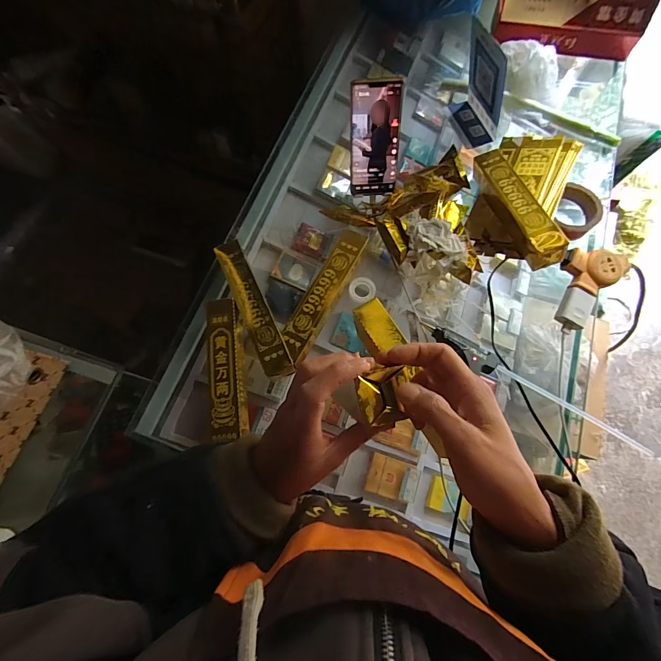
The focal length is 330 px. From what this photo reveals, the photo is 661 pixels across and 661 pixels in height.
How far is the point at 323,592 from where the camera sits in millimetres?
185

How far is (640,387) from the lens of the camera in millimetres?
1315

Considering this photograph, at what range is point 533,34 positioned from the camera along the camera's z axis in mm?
648

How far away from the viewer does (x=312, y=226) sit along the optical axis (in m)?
0.622

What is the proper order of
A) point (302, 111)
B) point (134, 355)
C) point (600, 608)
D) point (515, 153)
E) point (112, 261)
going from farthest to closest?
point (112, 261)
point (134, 355)
point (302, 111)
point (515, 153)
point (600, 608)

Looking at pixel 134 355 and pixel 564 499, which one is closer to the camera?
pixel 564 499

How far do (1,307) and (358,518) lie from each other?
5.799ft

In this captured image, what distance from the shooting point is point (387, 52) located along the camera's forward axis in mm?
742

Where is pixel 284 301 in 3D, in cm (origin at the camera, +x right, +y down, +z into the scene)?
(-8.1, -5.2, 59.2)

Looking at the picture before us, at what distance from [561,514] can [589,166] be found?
652 millimetres

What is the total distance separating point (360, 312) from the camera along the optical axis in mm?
473

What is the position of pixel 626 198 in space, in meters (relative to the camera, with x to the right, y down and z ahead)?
(1.135, -0.507, 1.284)

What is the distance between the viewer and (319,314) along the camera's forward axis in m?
0.487

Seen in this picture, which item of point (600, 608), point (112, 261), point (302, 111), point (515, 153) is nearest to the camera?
point (600, 608)

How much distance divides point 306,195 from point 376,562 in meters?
0.599

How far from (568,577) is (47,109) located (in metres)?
1.794

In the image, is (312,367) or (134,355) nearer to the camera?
(312,367)

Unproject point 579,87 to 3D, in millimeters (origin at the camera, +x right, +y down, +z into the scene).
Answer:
(632, -615, 848)

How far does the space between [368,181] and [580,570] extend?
51.9 cm

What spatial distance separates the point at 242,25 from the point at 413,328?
30.73 inches

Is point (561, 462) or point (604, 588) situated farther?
point (561, 462)

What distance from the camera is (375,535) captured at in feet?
0.830

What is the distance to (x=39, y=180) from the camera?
1455 millimetres
